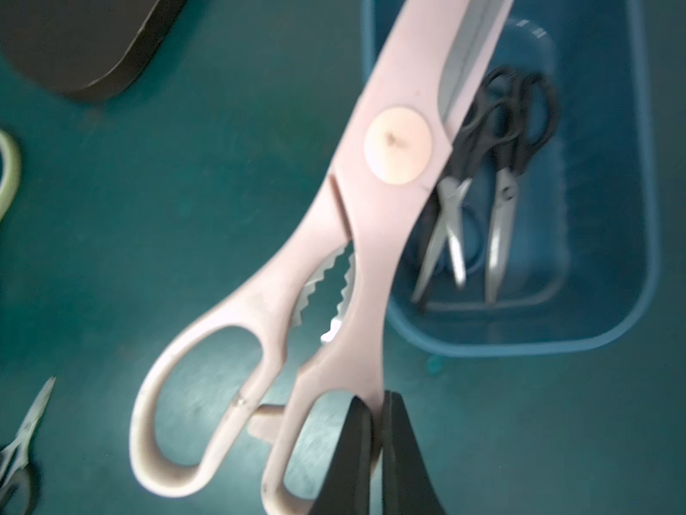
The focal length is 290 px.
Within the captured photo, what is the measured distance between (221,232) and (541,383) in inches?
11.34

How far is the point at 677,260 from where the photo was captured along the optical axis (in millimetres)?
220

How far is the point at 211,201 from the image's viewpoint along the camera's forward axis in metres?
0.251

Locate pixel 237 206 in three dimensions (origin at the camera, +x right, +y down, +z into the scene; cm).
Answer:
(-8.8, -4.0, 24.9)

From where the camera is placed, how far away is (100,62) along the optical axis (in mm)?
240

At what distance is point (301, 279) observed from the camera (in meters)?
0.080

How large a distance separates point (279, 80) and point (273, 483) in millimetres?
264

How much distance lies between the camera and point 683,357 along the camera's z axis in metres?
0.217

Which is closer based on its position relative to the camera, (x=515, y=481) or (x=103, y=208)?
(x=515, y=481)

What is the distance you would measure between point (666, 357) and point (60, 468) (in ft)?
1.648

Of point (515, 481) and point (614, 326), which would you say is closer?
point (614, 326)

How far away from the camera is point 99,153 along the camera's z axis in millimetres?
260

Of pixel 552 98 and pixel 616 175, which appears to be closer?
pixel 616 175

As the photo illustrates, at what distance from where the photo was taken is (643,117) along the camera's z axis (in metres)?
0.162

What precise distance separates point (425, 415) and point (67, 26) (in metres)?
0.415

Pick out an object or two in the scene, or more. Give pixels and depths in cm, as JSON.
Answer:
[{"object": "pink-handled scissors", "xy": [346, 222], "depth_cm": 7.6}, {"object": "blue storage box", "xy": [641, 178], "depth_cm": 16.3}]

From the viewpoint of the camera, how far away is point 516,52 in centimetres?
23.1

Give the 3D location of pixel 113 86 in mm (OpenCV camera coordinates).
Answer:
(-191, -133, 249)
